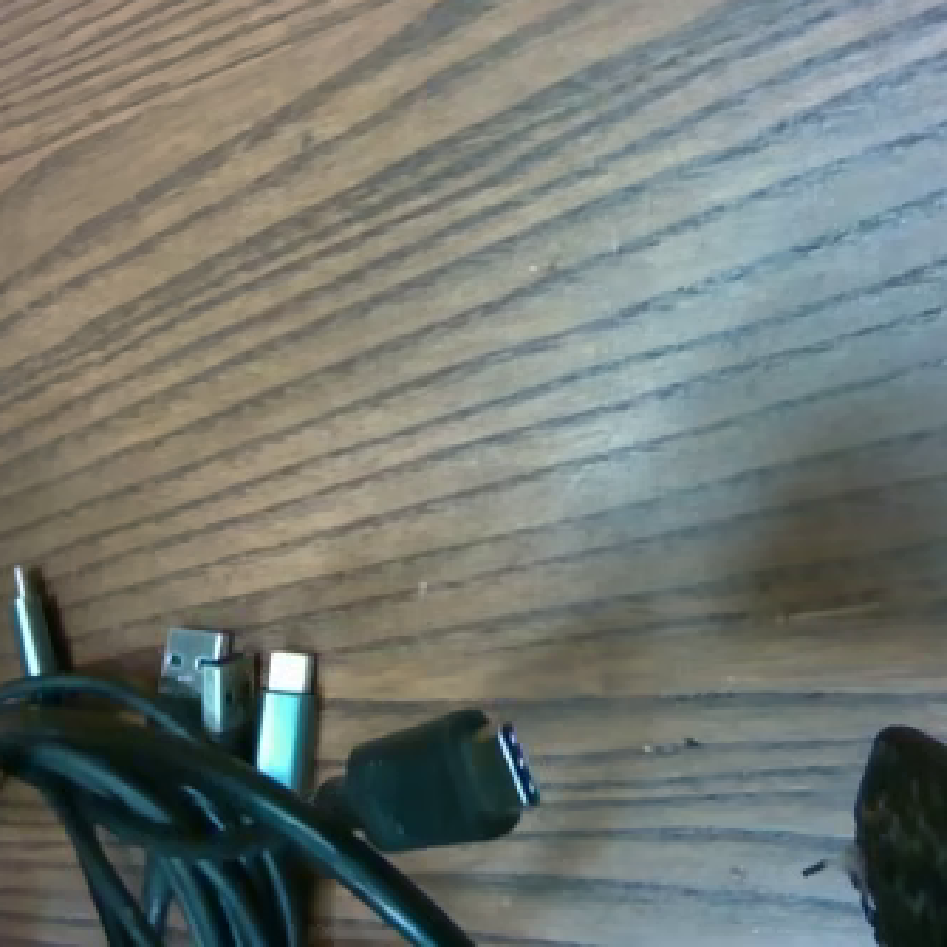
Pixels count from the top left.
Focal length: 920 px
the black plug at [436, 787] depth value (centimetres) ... 10
